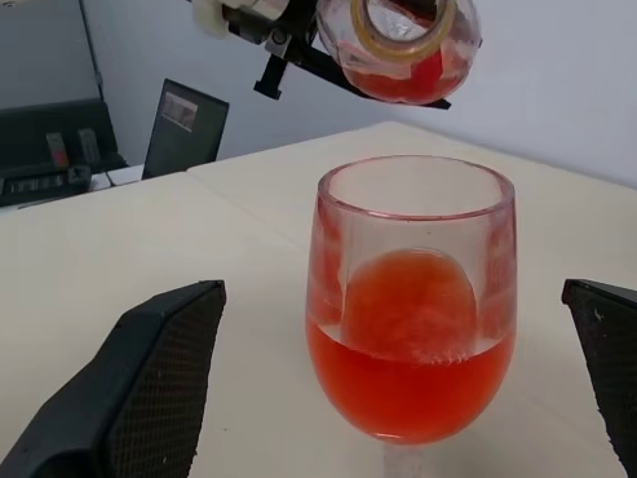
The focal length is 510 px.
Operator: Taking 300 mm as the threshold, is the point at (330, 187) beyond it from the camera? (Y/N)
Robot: N
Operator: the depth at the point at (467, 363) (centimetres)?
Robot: 14.1 cm or so.
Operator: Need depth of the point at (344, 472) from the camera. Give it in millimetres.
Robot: It's roughly 262 mm from the lens.
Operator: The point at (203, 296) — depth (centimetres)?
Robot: Its depth is about 9.2 cm.
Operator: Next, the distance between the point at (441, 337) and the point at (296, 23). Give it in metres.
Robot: I get 0.147 m.
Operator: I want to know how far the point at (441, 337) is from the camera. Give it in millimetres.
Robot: 137 mm or so.
